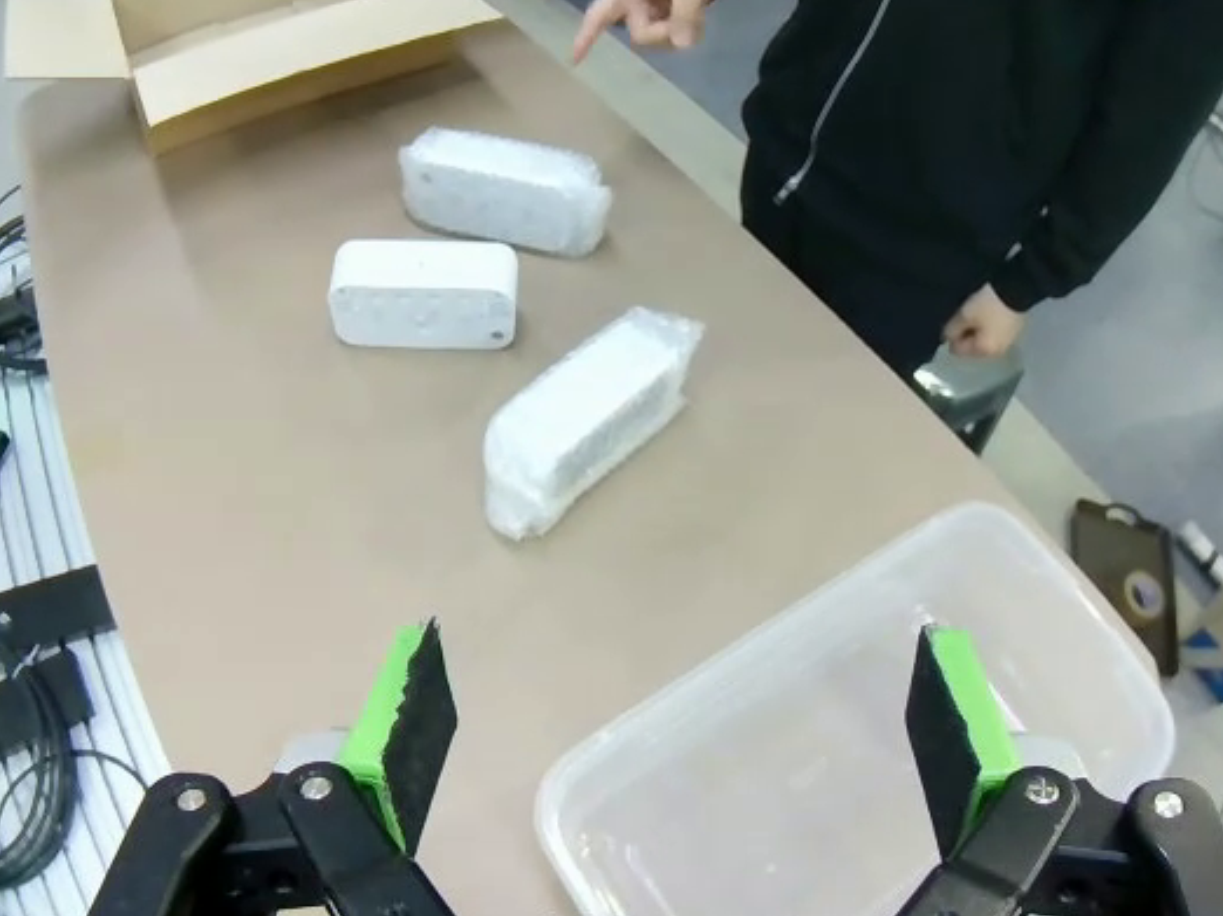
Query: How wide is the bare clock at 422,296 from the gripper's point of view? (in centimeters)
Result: around 8.0 centimeters
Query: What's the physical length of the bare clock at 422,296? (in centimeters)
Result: around 13.5 centimeters
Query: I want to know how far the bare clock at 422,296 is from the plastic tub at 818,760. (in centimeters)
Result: around 40.4 centimeters
